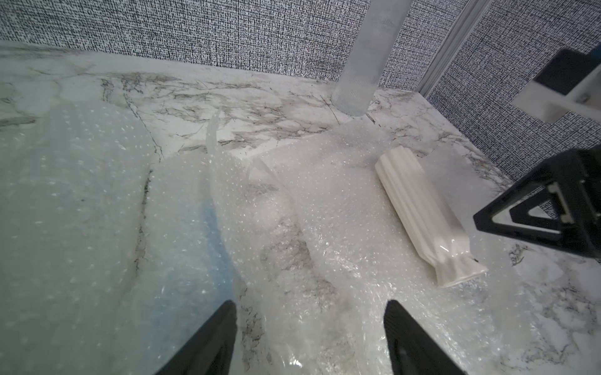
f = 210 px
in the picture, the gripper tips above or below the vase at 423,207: below
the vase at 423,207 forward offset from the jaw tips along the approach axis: 17.3 centimetres
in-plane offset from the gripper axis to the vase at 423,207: right by 15.1 centimetres, down by 5.5 centimetres
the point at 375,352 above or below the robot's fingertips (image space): below
